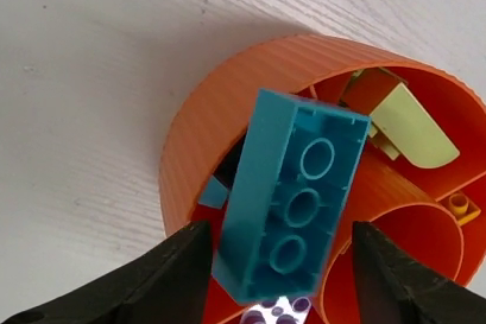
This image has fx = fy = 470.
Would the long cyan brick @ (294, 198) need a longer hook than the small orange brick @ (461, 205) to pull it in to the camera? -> no
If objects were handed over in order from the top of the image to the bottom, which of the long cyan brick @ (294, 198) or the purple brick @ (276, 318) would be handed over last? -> the purple brick
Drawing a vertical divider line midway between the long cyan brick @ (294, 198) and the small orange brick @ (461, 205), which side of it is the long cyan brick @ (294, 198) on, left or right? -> left
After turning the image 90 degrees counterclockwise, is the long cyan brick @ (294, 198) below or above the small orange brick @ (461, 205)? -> below
